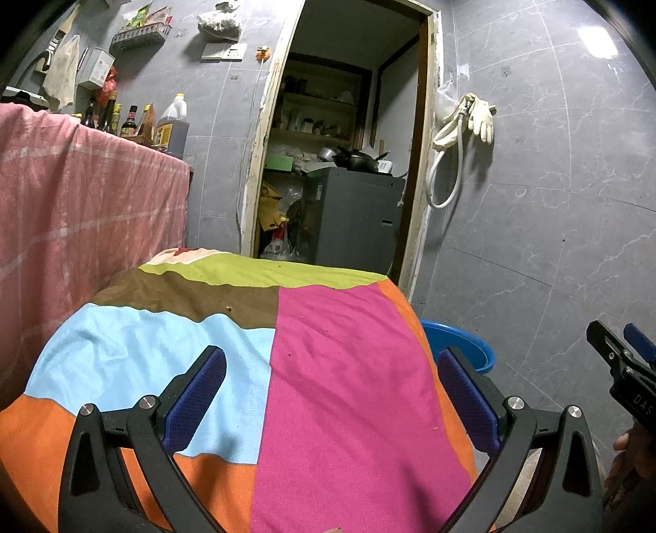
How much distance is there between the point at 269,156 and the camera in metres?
1.79

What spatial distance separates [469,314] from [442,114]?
829 millimetres

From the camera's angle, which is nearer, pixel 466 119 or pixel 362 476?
pixel 362 476

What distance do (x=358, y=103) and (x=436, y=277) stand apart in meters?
1.80

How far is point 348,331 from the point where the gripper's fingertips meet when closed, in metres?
0.16

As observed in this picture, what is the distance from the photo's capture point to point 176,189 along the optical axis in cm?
58.3

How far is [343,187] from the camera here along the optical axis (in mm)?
1245

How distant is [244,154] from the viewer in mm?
772

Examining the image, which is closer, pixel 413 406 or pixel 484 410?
pixel 484 410

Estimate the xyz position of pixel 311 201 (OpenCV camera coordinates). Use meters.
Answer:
(-0.107, -0.446, 1.452)

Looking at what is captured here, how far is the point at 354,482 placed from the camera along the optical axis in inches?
4.17

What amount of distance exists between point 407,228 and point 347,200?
1.218 feet

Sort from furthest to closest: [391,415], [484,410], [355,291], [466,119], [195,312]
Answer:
[466,119] → [355,291] → [195,312] → [391,415] → [484,410]

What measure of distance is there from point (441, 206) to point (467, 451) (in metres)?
0.94

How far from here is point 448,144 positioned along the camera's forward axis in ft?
2.66

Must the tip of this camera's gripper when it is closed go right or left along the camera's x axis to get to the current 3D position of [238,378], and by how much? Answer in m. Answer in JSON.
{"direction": "left", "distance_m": 0.068}

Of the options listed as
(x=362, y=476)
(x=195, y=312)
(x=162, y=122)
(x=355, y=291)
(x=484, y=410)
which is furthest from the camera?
(x=162, y=122)

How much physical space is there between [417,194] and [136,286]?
3.454 ft

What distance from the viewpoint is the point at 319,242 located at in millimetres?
1298

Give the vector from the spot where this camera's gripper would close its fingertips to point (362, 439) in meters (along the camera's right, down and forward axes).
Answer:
(0.022, 0.073, 0.010)

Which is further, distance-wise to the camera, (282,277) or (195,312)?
(282,277)

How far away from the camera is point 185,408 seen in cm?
7.0

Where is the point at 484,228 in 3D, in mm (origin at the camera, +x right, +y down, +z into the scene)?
(580, -180, 798)

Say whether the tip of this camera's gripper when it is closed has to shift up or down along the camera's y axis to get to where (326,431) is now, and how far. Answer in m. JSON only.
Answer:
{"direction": "down", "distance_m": 0.065}

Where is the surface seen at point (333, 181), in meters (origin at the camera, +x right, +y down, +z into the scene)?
(0.019, -0.485, 1.217)

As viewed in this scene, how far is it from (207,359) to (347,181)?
1.27m

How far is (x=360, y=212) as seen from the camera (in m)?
1.31
